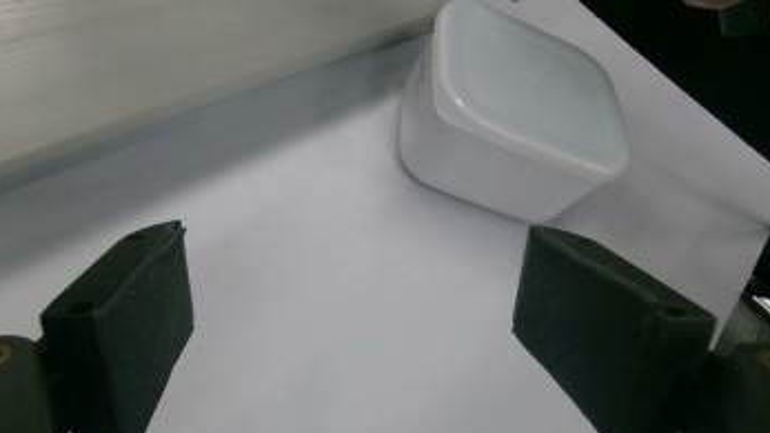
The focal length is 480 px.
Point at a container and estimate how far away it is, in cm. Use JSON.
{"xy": [518, 112], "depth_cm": 25.7}
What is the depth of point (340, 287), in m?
0.248
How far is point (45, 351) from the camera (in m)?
0.073
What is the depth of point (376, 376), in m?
0.231
